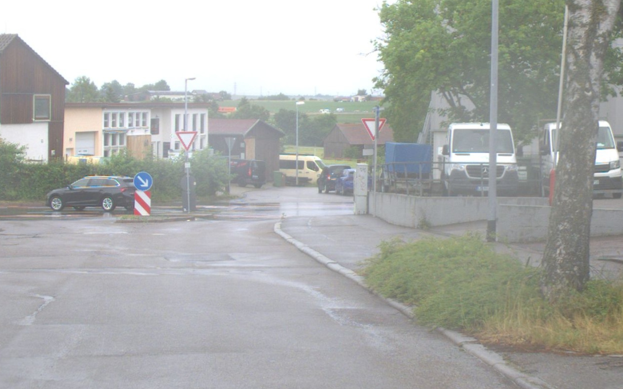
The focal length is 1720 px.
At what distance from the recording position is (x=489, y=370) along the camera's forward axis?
1360cm

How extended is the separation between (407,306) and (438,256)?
1.44 meters

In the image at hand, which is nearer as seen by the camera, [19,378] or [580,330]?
[19,378]

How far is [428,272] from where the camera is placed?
20.0 m

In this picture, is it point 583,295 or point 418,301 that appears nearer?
point 583,295

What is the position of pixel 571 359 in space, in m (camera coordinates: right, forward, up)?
(2.07, 13.60, -1.30)

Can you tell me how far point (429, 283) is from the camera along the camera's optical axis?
63.4 feet

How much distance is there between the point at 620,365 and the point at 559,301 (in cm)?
242

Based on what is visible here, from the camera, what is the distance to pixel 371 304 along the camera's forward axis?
1991cm

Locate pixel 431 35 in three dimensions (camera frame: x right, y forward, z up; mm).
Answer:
(3821, 54577, 5014)

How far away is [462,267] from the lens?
20190mm

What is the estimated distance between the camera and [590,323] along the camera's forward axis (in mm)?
14861

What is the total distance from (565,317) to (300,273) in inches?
413

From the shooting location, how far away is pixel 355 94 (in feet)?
187

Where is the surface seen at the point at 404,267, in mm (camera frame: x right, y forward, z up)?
(1170, 21493, -908)

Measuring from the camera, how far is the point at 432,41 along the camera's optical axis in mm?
54403

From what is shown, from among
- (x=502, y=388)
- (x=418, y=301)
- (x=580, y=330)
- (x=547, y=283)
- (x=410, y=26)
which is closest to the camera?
(x=502, y=388)

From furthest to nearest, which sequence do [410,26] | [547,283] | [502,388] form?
[410,26] → [547,283] → [502,388]

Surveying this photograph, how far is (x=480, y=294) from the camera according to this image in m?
16.7

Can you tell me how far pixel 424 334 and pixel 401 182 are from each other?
32819 millimetres

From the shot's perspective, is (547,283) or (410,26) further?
(410,26)

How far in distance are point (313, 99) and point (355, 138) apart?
1.89 m

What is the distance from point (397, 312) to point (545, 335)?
4150mm
